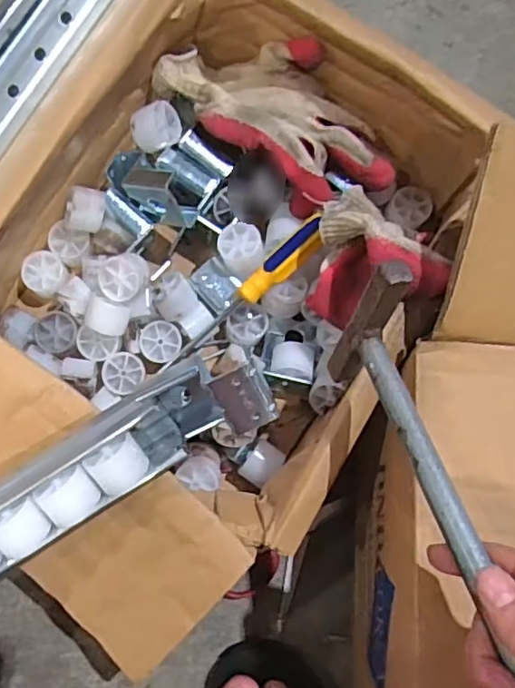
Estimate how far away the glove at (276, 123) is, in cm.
48.6
